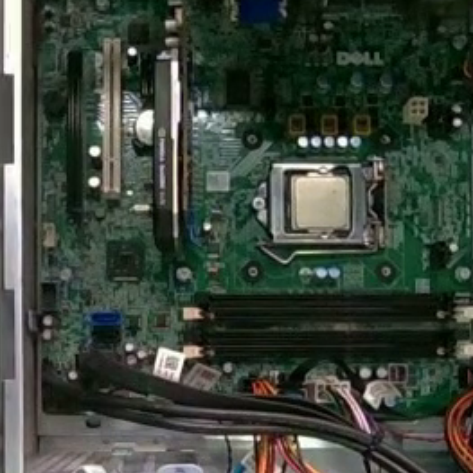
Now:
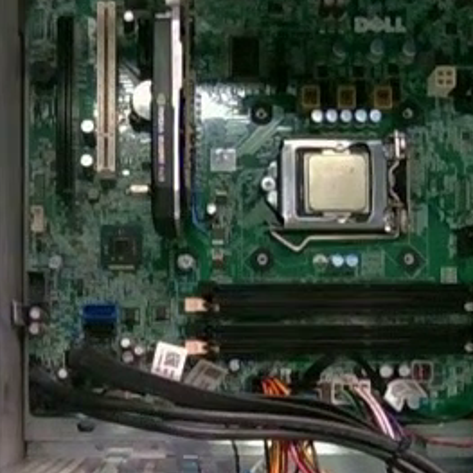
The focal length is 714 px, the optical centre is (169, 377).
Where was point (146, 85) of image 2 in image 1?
[148, 114]
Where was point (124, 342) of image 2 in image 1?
[128, 347]
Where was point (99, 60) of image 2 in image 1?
[106, 91]
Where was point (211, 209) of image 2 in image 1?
[207, 226]
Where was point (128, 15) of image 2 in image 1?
[132, 50]
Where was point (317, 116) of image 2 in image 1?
[303, 141]
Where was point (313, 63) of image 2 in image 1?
[299, 94]
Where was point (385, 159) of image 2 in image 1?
[364, 180]
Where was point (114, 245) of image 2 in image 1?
[119, 259]
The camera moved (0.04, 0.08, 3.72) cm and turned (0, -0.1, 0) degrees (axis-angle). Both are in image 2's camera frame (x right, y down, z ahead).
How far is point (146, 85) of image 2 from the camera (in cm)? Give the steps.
In image 1: (148, 114)
Lens distortion: small
Corrected for the turn = (148, 114) rotated by (0, 0.1, 0) degrees = (149, 114)
Disparity in y = 114 − 85 = 29 px
Pixels from centre = 114 − 377 = -263 px
Depth = (focal length × move down − pixels from centre × move ahead) / disparity = (714 × 0.08 − (-263) × 3.72) / 29 = (57.12 − (-978.36)) / 29 = 1035.48 / 29 = 35.7 cm
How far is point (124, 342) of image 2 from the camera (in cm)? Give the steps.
In image 1: (128, 347)
Lens distortion: small
Corrected for the turn = (128, 347) rotated by (0, 0.1, 0) degrees = (129, 347)
Disparity in x = 129 − 124 = 5 px, too small to triangulate
Depth by eye ≈ 35.2 cm
